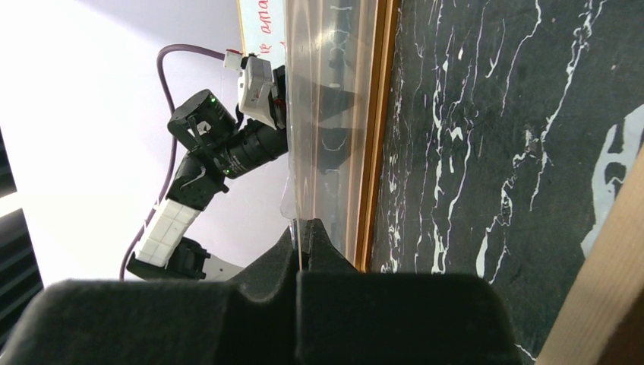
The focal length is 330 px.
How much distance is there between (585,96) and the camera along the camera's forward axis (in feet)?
0.36

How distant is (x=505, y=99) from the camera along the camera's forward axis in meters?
0.15

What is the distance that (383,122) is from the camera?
0.38m

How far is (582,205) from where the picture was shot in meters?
0.11

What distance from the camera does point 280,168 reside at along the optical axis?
1.00m

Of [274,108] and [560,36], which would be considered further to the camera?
[274,108]

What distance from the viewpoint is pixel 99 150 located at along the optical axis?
95.2 centimetres

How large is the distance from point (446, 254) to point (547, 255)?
9.2 centimetres

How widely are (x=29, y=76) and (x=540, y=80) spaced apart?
1176mm

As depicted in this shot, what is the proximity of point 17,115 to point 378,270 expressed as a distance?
1.09m

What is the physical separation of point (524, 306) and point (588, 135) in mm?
76

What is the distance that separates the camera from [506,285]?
6.09 inches

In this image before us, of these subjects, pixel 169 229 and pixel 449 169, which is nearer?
pixel 449 169

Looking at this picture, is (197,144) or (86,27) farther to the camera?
(86,27)

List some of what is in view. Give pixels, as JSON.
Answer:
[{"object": "pane", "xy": [326, 114]}]

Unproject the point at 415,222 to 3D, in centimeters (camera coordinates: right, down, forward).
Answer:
(7.9, 3.1, 28.2)

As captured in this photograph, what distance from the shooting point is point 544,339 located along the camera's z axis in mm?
130

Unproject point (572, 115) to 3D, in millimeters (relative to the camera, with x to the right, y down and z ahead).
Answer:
(89, -25, 116)
